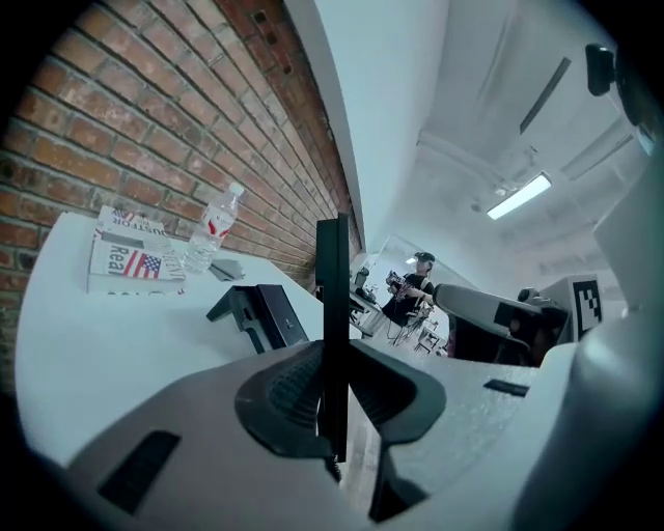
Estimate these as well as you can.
Does pixel x=426, y=216 lie farther from the camera than the slim black handset seen at x=333, y=302?
yes
Q: distance between the slim black handset seen at x=333, y=302 and pixel x=354, y=192?
44.1 inches
how far is pixel x=254, y=272 from pixel x=426, y=216 in real life
133.0 inches
Give me the range from the camera to pixel x=279, y=214.
27.8 inches
What's the range from the camera to pixel x=294, y=299?
22.4 inches
So how far away from us is pixel x=254, y=272 in this picture?
21.9 inches
Determine whether pixel x=312, y=268 is located at a distance greater than 100 inches from the camera.
no
What's the camera's distance to pixel x=376, y=324?
67.8 inches
